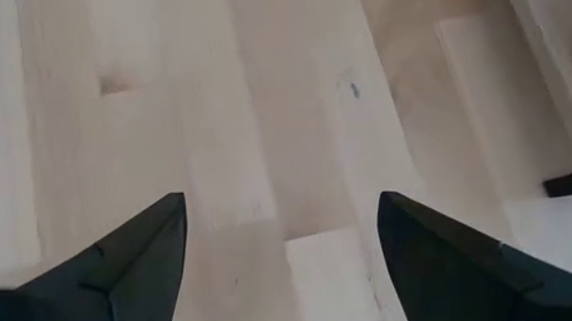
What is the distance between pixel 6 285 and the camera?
21.9 cm

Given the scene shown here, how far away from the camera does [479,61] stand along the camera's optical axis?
293mm

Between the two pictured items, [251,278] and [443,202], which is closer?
[251,278]

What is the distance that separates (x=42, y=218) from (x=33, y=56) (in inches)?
4.21

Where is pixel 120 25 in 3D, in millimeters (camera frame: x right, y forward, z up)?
(-112, 261, 91)

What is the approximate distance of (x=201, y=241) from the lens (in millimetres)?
241

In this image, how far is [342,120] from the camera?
0.886 feet

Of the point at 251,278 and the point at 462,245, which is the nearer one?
the point at 462,245

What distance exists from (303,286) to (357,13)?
18.8 centimetres

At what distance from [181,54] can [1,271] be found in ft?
0.560

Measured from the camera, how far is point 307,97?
27.0 centimetres

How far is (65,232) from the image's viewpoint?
0.230 m

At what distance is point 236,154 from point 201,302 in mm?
90

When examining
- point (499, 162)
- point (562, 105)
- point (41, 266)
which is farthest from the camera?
point (499, 162)

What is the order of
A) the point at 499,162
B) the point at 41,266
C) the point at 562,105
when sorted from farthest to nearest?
the point at 499,162 > the point at 562,105 > the point at 41,266

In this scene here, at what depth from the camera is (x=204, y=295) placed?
23.5cm

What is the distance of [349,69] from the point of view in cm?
27.8

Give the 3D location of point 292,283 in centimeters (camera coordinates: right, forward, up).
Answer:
(0.3, 24.4, -7.2)

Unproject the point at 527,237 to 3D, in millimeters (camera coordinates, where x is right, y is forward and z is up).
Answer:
(151, 271, -48)

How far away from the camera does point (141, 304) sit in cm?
6.7

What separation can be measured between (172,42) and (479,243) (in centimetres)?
23.5

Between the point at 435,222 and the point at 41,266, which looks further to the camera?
the point at 41,266
